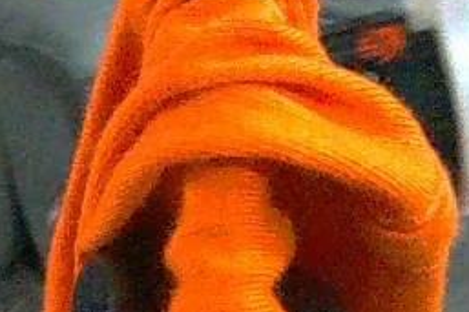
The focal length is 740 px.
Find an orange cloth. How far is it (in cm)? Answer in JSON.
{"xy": [229, 137], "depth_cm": 6.9}
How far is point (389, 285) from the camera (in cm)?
8.3
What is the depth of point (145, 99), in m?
0.078
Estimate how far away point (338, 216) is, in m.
0.077
